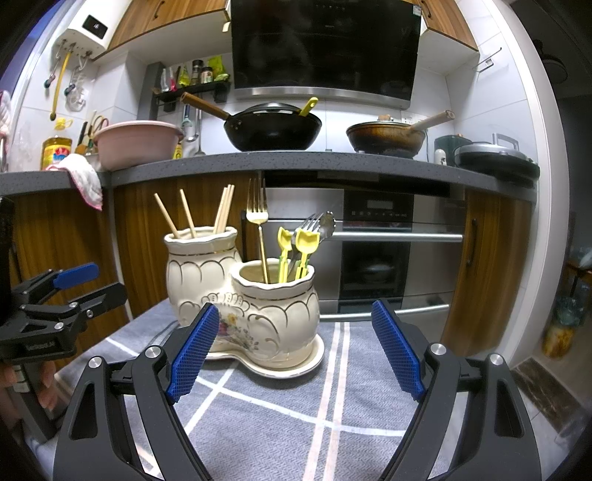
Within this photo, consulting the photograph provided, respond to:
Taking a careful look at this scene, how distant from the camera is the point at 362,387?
20.0cm

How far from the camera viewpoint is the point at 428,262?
0.569m

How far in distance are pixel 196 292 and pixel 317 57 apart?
43.56 inches

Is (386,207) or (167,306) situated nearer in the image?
(167,306)

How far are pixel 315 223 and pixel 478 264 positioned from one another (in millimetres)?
661

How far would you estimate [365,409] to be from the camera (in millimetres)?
170

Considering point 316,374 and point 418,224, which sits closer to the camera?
point 316,374

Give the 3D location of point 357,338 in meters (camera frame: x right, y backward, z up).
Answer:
(0.085, -0.290, -0.131)

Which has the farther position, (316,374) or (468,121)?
(468,121)

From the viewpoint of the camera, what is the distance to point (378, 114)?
1.001 m

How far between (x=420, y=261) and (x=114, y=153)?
0.903 metres

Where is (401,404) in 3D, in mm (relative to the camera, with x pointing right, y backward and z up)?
(104, -167, -159)

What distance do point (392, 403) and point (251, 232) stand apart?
1.519ft

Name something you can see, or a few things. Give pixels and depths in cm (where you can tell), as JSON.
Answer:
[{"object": "dark lidded pot", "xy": [496, 155]}, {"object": "pink basin", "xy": [135, 143], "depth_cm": 44.7}, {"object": "grey counter", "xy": [296, 163], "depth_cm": 48.6}, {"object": "built-in oven", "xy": [385, 259], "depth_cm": 56.4}, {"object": "gold fork", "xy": [257, 211], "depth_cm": 28.4}, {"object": "brown pan", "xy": [387, 137], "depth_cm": 68.6}]

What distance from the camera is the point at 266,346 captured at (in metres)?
0.196

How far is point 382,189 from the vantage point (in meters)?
0.550

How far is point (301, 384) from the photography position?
0.213 metres

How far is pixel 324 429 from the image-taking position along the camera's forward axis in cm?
15.2
